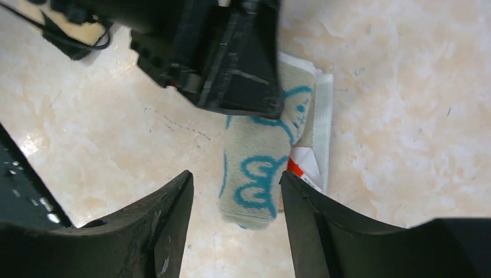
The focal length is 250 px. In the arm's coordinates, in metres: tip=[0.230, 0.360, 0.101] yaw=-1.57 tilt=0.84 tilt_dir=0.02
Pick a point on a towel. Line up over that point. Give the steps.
Towel: at (261, 138)
Going straight down, the gripper lands at: (240, 167)
Offset right in the picture: about 0.015 m
Offset up in the picture: about 0.021 m
Picture right, in the arm's axes = (cos(yaw), sin(yaw)) = (cos(-1.57), sin(-1.57)) = (0.001, -1.000)
Picture up, in the arm's axes = (-sin(yaw), cos(yaw)) = (1.000, 0.001)
Move = offset right * picture right + offset up * picture up = 0.015 * (0.001, -1.000) + 0.021 * (1.000, 0.001) = (0.021, -0.015) m
Target = tip + move = (0.230, 0.360) + (0.021, -0.015) = (0.251, 0.345) m
Length of the move = sqrt(0.021^2 + (-0.015)^2) = 0.026 m
Lined up already (within 0.02 m)? 0.026 >= 0.02, so no
